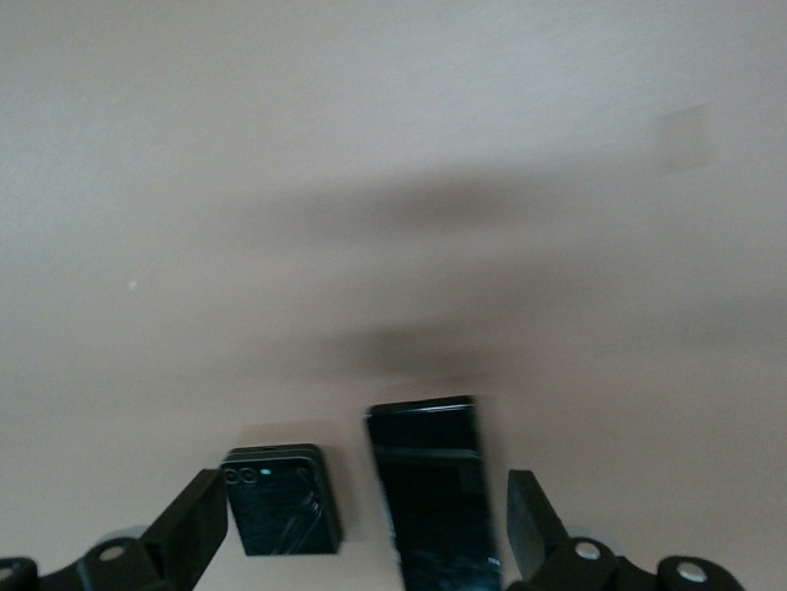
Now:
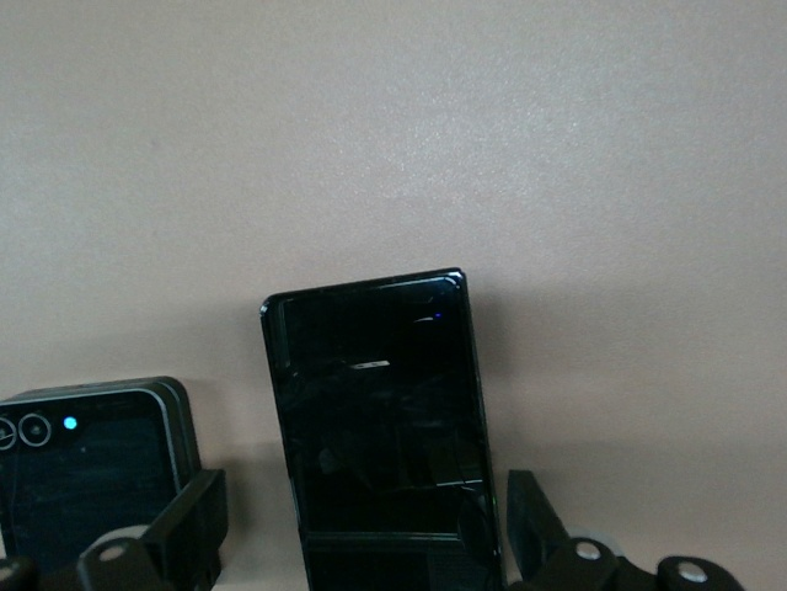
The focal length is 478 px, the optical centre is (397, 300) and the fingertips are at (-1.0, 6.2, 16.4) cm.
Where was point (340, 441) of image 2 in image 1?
[411, 483]
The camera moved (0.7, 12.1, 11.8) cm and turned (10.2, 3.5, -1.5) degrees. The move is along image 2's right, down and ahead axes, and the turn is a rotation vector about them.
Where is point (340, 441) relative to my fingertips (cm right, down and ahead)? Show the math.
Same point in image 1: (411, 483)
Lens distortion: small
Without the rotation = (411, 483) rotated by (-10.2, -3.5, 1.5) degrees = (375, 589)
Disparity in y = 589 - 441 = 148 px
Pixels from centre = 589 - 300 = 289 px
Depth = (focal length · move down - pixels from centre · move ahead) / disparity = (478 · 12.1 - 289 · 11.8) / 148 = (5783.8 - 3410.2) / 148 = 2373.6 / 148 = 16.0 cm
Right of the camera = (x - centre x) · depth / focal length = (340 - 397) · 16.0 / 478 = -1.9 cm
Down from the camera = (y - centre y) · depth / focal length = (441 - 300) · 16.0 / 478 = 4.7 cm
Offset = (right, down, depth) - fingertips = (-1.9, 4.7, 16.0) - (-1.0, 6.2, 16.4) = (-0.9, -1.5, -0.4) cm
Between the fingers? maybe
